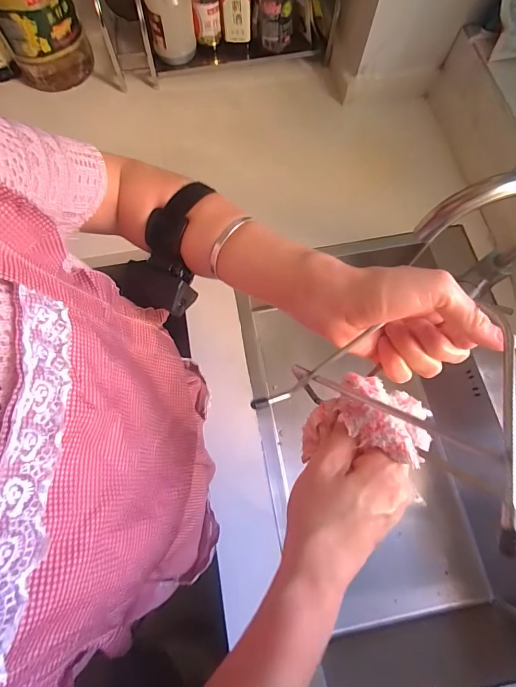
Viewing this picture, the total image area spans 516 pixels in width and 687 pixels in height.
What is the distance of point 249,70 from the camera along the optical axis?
781 mm

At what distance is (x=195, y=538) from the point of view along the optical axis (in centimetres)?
47.1

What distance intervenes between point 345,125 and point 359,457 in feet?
2.525

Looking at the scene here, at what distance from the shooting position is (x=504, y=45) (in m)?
0.620

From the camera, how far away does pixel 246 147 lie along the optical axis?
2.729ft

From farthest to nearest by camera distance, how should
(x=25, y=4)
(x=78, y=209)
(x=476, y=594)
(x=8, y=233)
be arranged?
(x=476, y=594), (x=25, y=4), (x=78, y=209), (x=8, y=233)

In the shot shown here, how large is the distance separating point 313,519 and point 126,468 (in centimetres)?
12.7

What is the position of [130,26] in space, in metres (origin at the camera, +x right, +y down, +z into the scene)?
(-0.256, -0.640, 0.689)

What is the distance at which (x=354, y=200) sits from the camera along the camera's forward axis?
819 mm

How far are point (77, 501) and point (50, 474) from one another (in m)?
0.028

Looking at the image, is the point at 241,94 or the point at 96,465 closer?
the point at 96,465

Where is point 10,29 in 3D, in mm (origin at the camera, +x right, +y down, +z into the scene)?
(-455, -580, 626)

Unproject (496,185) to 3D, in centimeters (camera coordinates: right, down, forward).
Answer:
(21.3, -14.3, 33.1)

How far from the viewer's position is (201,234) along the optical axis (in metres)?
0.314

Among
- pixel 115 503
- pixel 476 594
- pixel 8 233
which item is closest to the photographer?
pixel 8 233

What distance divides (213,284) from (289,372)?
299 millimetres

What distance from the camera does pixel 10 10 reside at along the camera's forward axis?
0.591 m

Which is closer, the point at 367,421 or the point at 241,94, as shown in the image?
the point at 367,421

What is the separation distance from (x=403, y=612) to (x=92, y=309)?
30.65 inches

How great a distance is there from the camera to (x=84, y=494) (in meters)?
0.234

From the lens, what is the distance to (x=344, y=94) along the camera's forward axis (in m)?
0.753

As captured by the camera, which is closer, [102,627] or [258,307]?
[102,627]

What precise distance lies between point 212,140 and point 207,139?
0.014 meters
